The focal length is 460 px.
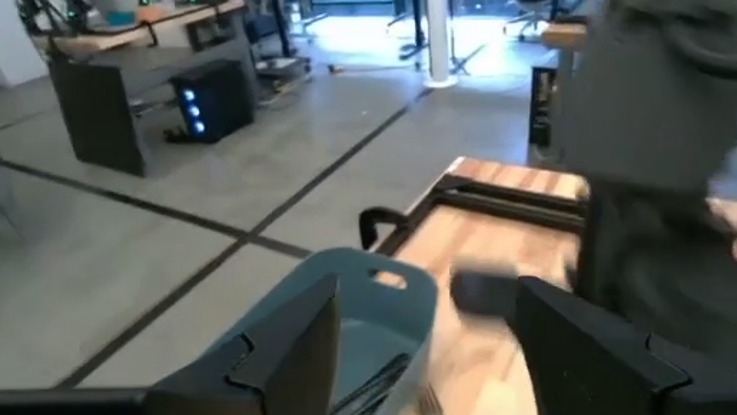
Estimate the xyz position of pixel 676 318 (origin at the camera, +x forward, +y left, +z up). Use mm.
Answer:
(179, -123, -44)

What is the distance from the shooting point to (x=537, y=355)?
3.59 inches

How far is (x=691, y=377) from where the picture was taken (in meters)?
0.059

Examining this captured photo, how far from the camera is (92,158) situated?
3.212 metres

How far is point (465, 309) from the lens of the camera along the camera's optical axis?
226 millimetres

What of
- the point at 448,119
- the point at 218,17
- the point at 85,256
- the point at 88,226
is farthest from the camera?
the point at 218,17

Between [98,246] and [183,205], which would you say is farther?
[183,205]

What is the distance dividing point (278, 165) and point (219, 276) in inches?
39.28

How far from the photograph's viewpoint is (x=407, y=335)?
0.600 metres

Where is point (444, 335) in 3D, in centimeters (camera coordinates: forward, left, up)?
(61.1, -10.1, -17.1)

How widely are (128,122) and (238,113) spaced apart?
0.755 metres

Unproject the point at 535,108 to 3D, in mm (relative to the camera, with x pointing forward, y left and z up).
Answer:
(2542, -929, 552)

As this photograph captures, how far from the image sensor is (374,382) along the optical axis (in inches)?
21.88

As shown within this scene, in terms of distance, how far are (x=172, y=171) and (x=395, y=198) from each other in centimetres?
153.1

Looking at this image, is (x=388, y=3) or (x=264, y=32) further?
(x=388, y=3)

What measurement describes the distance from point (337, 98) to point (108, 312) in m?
2.351

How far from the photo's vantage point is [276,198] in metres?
2.553

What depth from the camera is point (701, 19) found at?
0.485ft

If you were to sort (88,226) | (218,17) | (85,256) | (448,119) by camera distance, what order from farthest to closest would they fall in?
(218,17)
(448,119)
(88,226)
(85,256)

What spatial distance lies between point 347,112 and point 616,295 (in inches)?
131.07

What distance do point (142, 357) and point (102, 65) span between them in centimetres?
185.8

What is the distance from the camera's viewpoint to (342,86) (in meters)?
3.898

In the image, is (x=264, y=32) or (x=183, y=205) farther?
(x=264, y=32)
